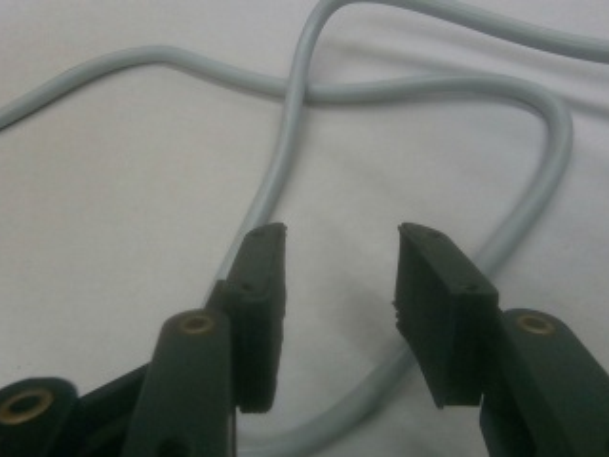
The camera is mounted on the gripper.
farther object (the surface at (415, 141) | the surface at (385, 345)) - The surface at (415, 141).
distance the surface at (444, 191) to the surface at (579, 256) - 4.6 centimeters.
the surface at (444, 191) depth estimate - 14.6 centimeters.
the surface at (585, 90) distance from viewpoint - 15.5 centimeters.
farther from lens, the surface at (155, 128) or the surface at (579, 256) - The surface at (155, 128).
the surface at (366, 345) depth estimate - 12.7 centimeters.
